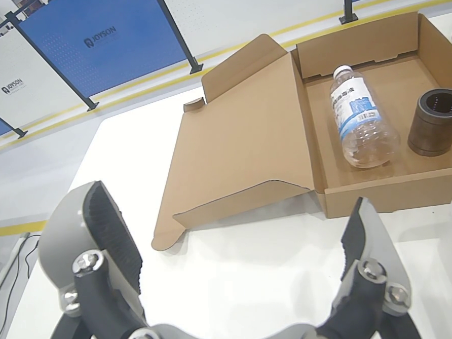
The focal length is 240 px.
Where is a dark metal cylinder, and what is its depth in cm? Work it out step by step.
Position in the image: (426, 136)
Edge pixels: (421, 154), (449, 89)
Size in pixels = sqrt((449 - 421)^2 + (154 - 89)^2) = 71 px
Actual size ≈ 8.3 cm
Depth = focal length * actual size / size in pixels = 240 * 8.3 / 71 = 28.1 cm
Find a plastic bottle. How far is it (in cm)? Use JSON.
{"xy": [368, 140], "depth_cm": 29.2}
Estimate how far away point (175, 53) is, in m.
2.448
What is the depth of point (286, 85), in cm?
39.5
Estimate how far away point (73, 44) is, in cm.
243.0
